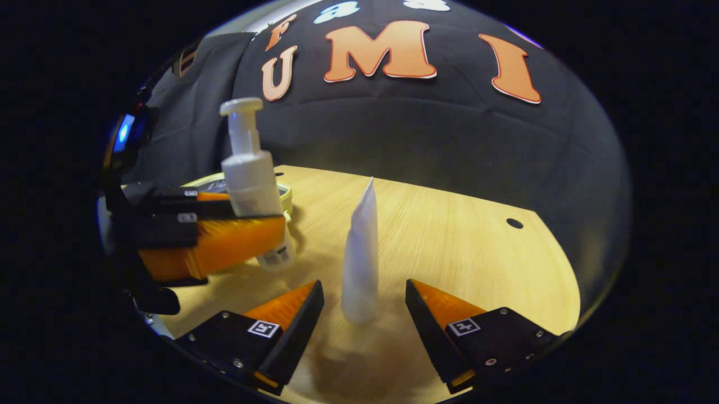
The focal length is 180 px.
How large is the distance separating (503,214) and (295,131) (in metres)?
0.800

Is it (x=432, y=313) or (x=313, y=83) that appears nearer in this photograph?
(x=432, y=313)

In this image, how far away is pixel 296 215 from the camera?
1.285ft

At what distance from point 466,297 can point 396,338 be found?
11.6 centimetres

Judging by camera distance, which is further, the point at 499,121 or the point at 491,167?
the point at 491,167

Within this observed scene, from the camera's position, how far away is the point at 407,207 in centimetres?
42.9

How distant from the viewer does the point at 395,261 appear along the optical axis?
26.6cm

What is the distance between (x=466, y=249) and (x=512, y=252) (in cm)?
11.2

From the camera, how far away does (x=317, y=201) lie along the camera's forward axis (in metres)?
0.454

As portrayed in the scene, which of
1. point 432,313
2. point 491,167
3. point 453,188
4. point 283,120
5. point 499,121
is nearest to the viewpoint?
point 432,313

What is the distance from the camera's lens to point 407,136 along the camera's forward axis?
1.544 ft

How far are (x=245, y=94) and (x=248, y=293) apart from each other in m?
1.108

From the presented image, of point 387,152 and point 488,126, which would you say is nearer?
point 488,126

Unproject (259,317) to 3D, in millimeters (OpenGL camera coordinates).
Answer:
(-65, -79, -78)

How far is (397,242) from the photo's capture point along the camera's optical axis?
31.0 centimetres

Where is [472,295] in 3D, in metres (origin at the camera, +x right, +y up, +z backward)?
(0.154, -0.143, -0.190)

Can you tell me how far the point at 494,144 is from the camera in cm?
35.6

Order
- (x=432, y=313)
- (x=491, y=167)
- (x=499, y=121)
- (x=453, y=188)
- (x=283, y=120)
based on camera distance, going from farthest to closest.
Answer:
(x=283, y=120) → (x=453, y=188) → (x=491, y=167) → (x=499, y=121) → (x=432, y=313)

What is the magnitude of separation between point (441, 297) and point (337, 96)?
0.623 metres

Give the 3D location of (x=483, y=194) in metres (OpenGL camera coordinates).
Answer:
(0.367, 0.041, -0.461)

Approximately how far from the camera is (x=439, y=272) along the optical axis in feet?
0.787

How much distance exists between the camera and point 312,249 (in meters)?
0.291

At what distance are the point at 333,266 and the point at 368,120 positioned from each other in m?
0.469
